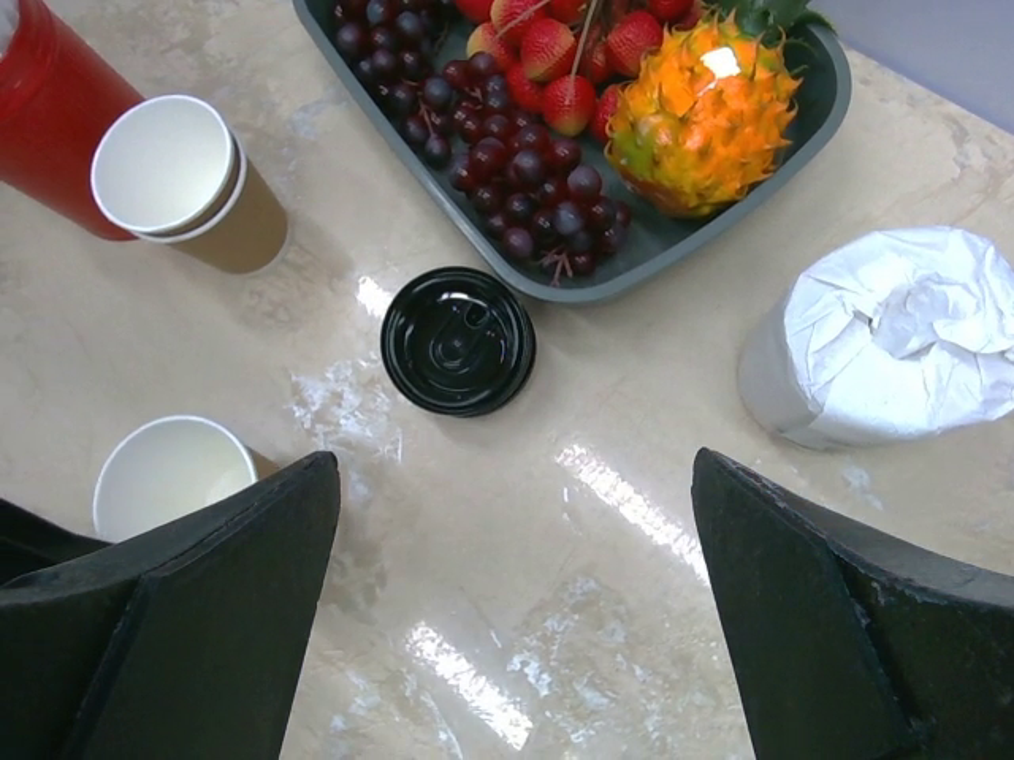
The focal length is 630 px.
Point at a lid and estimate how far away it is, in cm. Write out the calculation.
Position in the image: (455, 333)
Endpoints: (402, 289), (511, 398)
Size in the image = sqrt((511 - 402)**2 + (398 - 289)**2) = 154 px
Physical size ~ 9.3 cm
Distance = focal length * physical size / size in the image = 630 * 9.3 / 154 = 38.0 cm
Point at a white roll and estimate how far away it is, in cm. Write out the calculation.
Position in the image: (884, 347)
Endpoints: (868, 234), (884, 443)
Size in the image = sqrt((884 - 868)**2 + (443 - 234)**2) = 210 px
Physical size ~ 10.1 cm
Distance = focal length * physical size / size in the image = 630 * 10.1 / 210 = 30.3 cm
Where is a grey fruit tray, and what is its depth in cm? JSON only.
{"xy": [826, 56], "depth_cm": 37.4}
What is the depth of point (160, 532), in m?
0.093
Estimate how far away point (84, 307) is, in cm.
46.9
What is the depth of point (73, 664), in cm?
6.0
